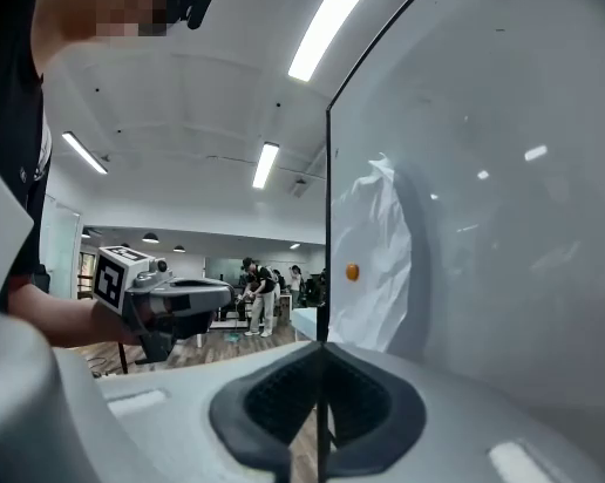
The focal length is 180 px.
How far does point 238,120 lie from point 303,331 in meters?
3.50

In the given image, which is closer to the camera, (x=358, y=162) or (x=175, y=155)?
(x=358, y=162)

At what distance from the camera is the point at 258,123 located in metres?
2.83

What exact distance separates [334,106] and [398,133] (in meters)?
0.34

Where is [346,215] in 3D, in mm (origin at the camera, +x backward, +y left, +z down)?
(-329, -84, -51)

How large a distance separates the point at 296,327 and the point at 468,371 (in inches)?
93.58

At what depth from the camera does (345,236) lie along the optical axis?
0.32 metres

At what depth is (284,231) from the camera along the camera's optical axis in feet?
16.15

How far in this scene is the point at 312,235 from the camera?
16.933 feet

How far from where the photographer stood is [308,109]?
8.259 feet

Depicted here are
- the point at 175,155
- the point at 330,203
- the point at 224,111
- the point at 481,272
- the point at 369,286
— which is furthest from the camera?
the point at 175,155

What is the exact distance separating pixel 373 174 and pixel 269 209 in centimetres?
471.5

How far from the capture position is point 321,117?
8.686 ft

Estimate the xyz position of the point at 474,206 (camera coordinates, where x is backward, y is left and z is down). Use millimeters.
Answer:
(-110, -147, -33)

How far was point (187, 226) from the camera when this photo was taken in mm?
4128

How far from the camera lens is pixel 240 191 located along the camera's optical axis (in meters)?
4.52

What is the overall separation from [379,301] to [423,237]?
92 millimetres

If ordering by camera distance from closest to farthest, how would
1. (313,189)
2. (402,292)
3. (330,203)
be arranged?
(402,292)
(330,203)
(313,189)

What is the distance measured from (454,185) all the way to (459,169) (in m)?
0.02

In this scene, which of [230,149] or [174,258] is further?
[174,258]

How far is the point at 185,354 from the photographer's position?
2187 mm

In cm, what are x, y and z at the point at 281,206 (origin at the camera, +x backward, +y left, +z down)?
(-490.0, 57.7, -96.4)

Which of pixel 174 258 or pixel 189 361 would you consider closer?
pixel 189 361
